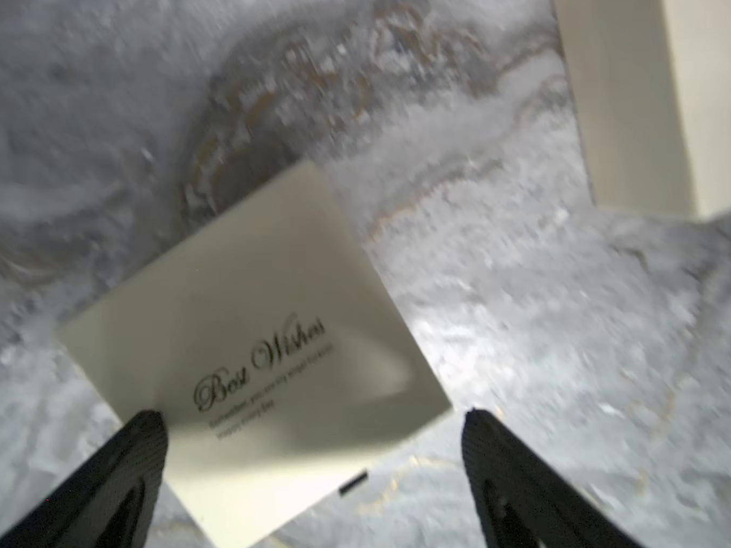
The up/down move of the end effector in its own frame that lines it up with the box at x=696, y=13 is 9.3 cm up.
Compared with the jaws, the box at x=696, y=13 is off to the right.
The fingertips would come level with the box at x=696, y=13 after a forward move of 4.3 cm.
